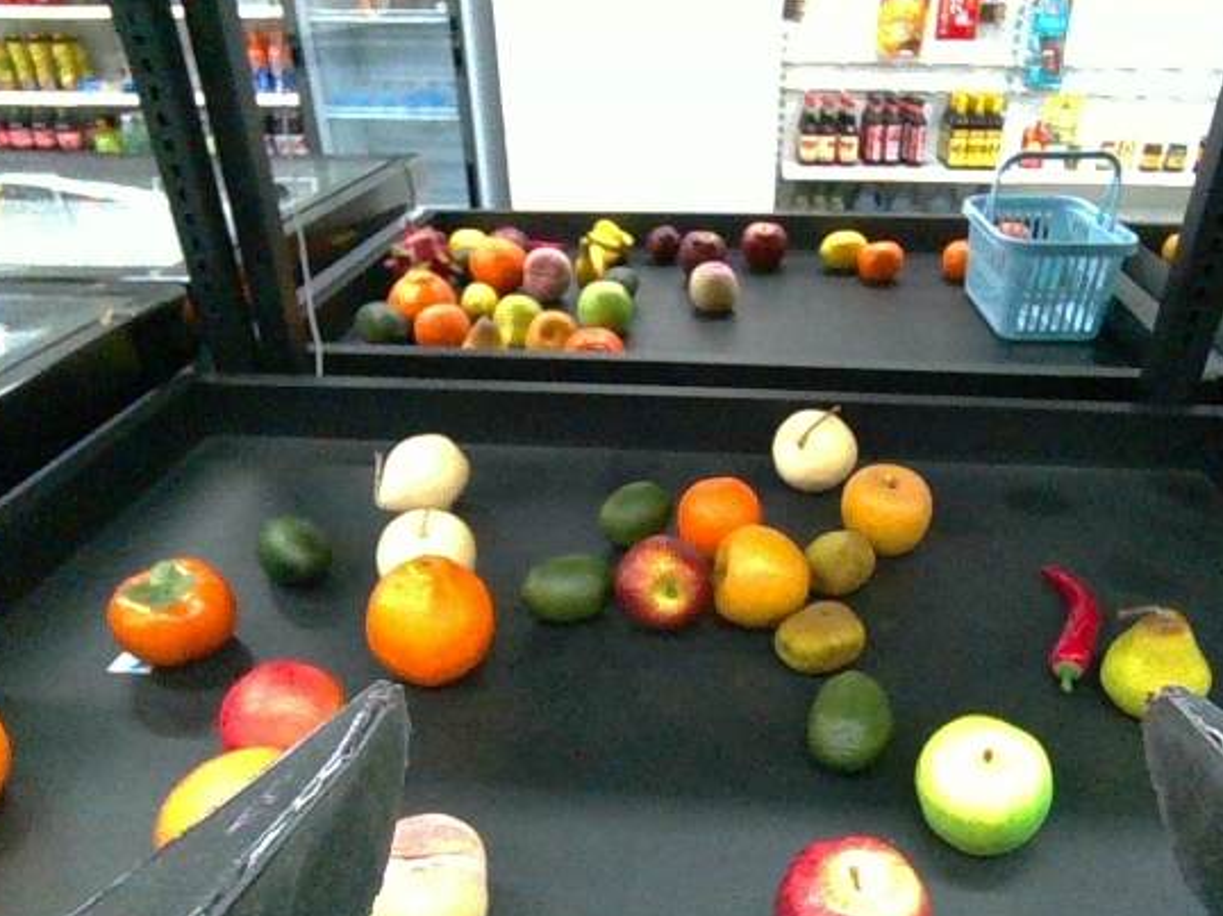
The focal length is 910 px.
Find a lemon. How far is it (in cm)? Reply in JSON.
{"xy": [758, 576], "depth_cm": 73.4}
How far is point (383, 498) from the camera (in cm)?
90.1
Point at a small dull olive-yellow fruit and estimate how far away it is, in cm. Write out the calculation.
Position in the image: (839, 562)
Edge pixels: (835, 530), (848, 595)
Size in the image = √((848 - 835)² + (595 - 530)²) = 66 px
Real size ≈ 5.9 cm
Distance = focal length · real size / size in the image = 910 · 5.9 / 66 = 81.3 cm
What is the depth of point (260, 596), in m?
0.801
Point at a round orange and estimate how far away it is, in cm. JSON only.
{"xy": [714, 510], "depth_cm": 82.3}
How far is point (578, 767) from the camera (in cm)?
63.7
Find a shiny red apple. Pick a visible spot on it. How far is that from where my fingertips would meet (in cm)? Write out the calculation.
Where the fingertips would meet: at (766, 719), depth ≈ 10.0 cm
Shiny red apple: at (658, 580), depth ≈ 73.1 cm
Forward = object depth - fingertip depth = 73.1 - 10.0 = 63.1 cm
Right of the fingertips ≈ -3.8 cm
Down from the fingertips ≈ 3.0 cm
Total distance = √(forward² + right² + down²) = √(63.1² + (-3.8)² + 3.0²) = 63.3 cm
